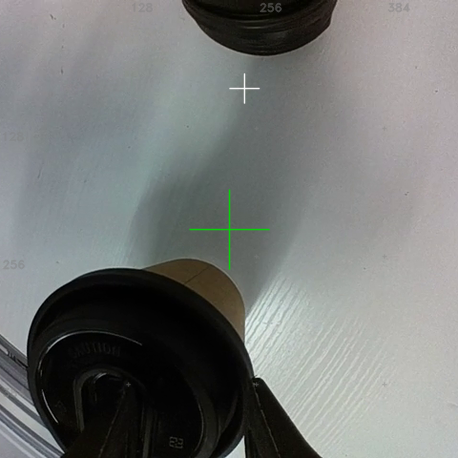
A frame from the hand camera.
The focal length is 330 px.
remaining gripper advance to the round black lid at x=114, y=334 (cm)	0.7
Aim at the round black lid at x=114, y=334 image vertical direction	up
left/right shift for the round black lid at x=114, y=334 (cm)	left by 2.2
